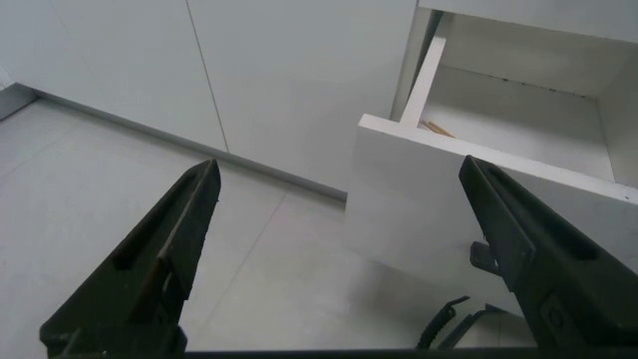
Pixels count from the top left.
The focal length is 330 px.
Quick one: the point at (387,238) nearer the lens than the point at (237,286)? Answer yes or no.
yes
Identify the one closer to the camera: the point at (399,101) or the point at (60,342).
the point at (60,342)
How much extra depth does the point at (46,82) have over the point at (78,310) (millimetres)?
~859 mm
